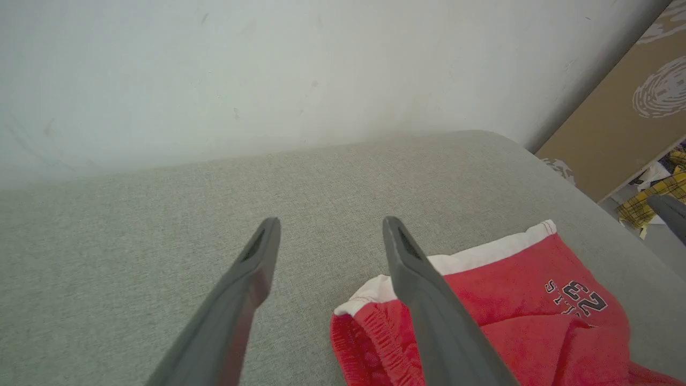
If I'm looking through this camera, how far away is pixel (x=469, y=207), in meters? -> I'd estimate 0.340 m.
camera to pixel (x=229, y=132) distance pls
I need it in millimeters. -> Its depth is about 418 mm.
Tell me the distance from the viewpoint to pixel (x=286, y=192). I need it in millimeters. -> I'd say 290 mm.
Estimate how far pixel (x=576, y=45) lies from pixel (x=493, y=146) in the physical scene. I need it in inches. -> About 17.1 in, straight-line.
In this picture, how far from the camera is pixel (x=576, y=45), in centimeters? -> Roughly 64.7 cm from the viewpoint.
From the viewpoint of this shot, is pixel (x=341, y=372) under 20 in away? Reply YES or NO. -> YES.
